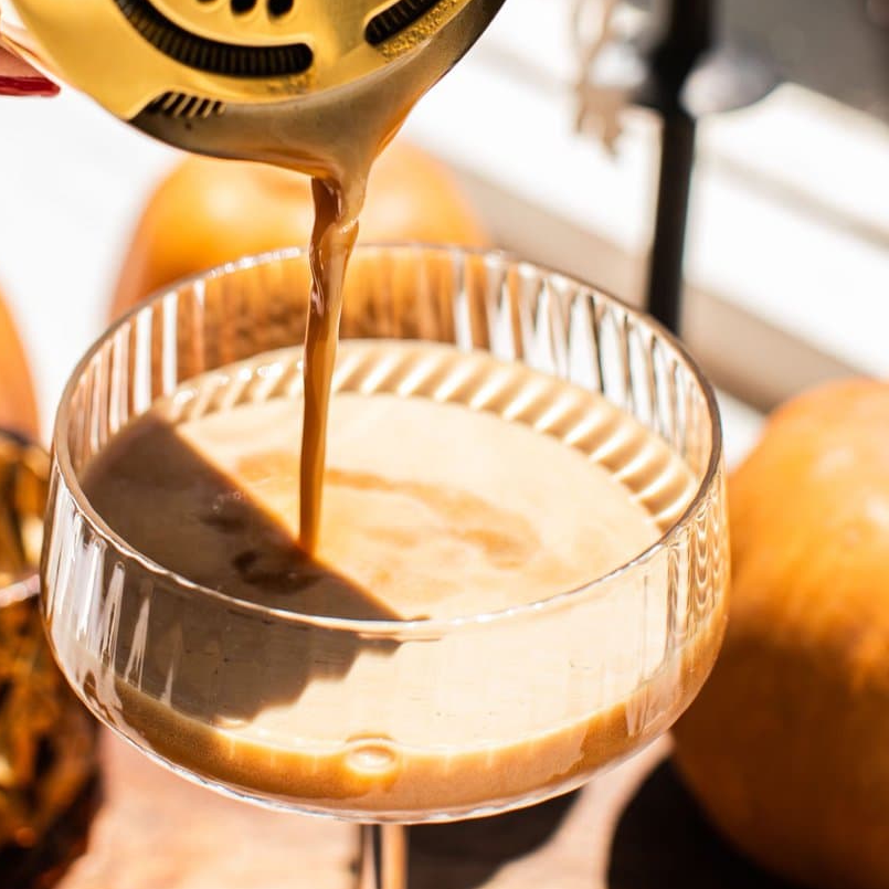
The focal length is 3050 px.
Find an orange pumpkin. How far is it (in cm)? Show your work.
Pixel: (279, 217)
Endpoints: (134, 237), (462, 193)
Apparent span = √((462 - 134)² + (237 - 193)²) = 331 px
Real span ≈ 8.0 cm
Distance = focal length · real span / apparent span = 3050 · 8.0 / 331 = 73.7 cm
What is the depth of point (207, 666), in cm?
48.5
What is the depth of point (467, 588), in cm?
51.4
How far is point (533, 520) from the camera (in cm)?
53.5
